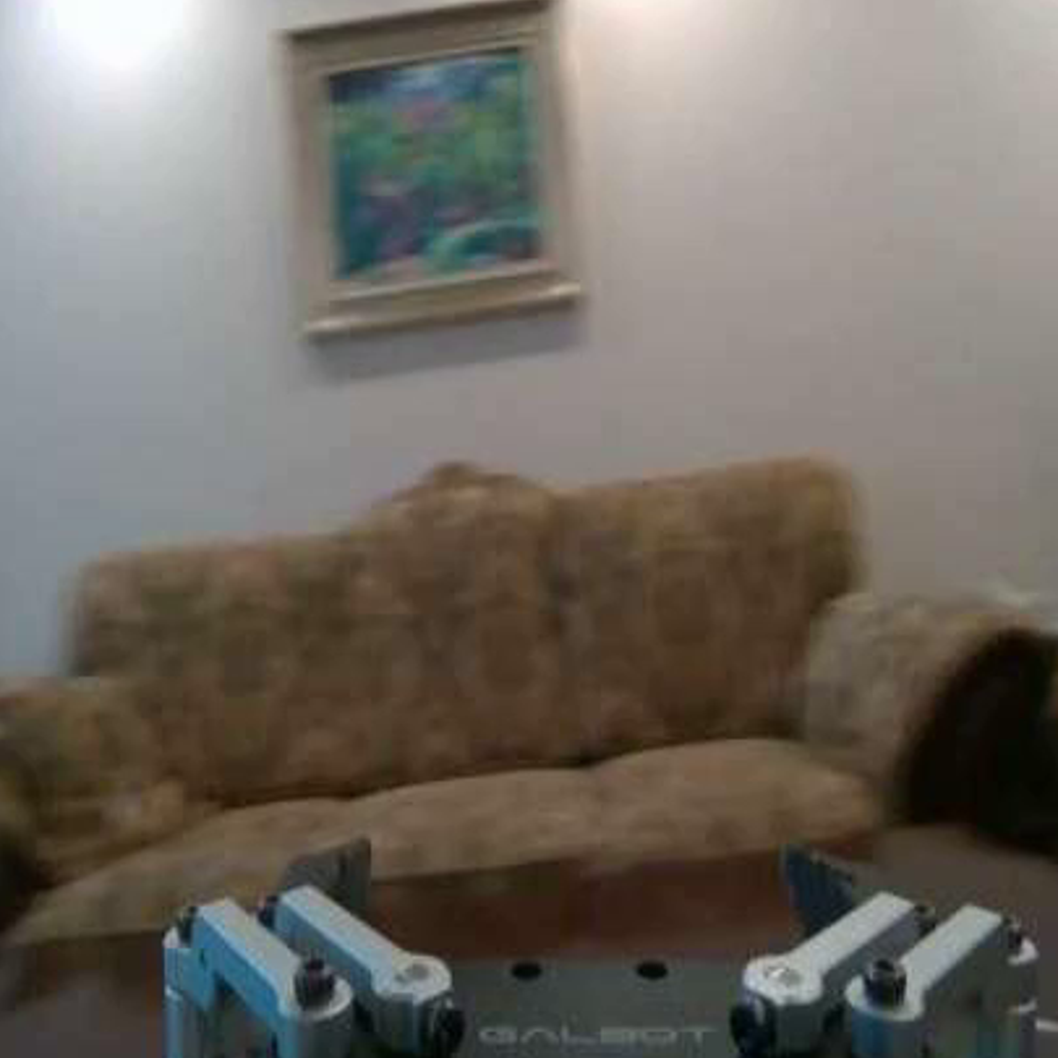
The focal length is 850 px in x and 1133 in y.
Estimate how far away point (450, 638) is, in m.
2.068
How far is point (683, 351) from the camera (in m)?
2.376
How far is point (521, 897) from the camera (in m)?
1.002
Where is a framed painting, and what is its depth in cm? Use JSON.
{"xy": [432, 165], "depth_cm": 236.3}
